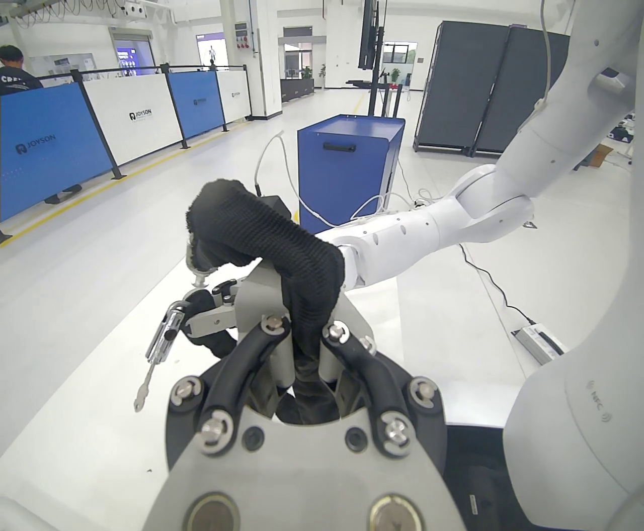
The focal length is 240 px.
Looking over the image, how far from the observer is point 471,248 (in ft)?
5.810

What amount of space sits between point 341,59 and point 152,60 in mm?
4132

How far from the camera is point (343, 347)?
0.080 meters

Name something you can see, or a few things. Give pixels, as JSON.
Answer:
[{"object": "key", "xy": [142, 395]}]

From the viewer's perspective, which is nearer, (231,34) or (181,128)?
(181,128)

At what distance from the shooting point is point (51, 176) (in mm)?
2224

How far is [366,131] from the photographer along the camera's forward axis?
1064 millimetres

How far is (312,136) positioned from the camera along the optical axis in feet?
3.411

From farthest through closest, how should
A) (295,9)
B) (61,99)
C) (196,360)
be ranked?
(295,9) > (61,99) > (196,360)

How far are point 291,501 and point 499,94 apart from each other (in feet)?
13.863

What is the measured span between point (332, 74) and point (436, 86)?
377.6 cm

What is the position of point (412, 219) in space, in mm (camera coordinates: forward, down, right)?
(356, -74, 156)

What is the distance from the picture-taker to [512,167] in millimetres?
315

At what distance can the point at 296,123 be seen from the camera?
4.883 m

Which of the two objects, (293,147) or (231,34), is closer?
(293,147)

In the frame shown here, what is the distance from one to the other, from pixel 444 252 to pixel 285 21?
22.519 ft

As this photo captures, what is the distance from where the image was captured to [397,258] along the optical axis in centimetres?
35.7

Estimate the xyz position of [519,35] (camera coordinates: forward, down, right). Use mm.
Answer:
(2346, -2628, 2380)
